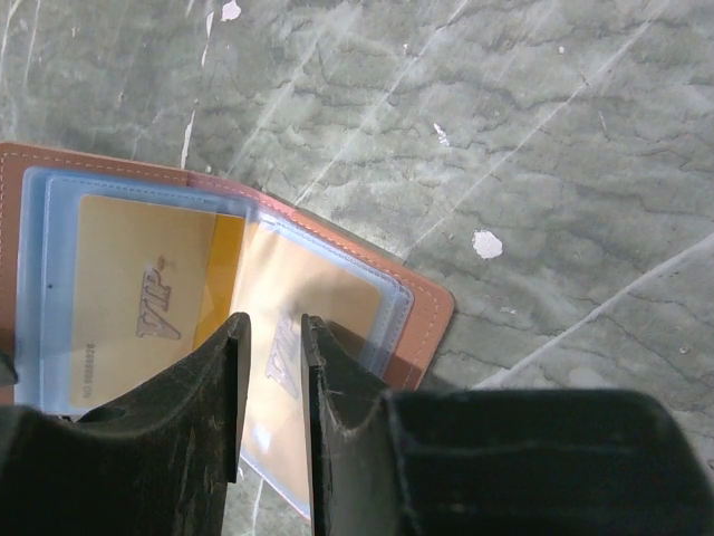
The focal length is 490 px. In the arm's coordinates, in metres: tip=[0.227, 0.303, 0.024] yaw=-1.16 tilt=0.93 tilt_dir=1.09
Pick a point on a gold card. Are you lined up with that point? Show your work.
Gold card: at (293, 284)
Going straight down, the gripper lands at: (310, 313)
Error right in the image ≈ -0.004 m
Error up in the image ≈ 0.011 m
Image right, in the arm's axes = (cos(yaw), sin(yaw)) = (cos(-1.16), sin(-1.16)) = (0.399, -0.917)
Image up, in the arm's axes = (-sin(yaw), cos(yaw)) = (0.917, 0.399)
Move = error right × image right + error up × image up = -0.004 × (0.399, -0.917) + 0.011 × (0.917, 0.399) = (0.008, 0.008) m
Target = tip + move = (0.227, 0.303) + (0.008, 0.008) = (0.235, 0.311) m
Length of the move = √(0.008² + 0.008²) = 0.011 m
Lined up (within 0.02 m)? 0.011 < 0.02, so yes
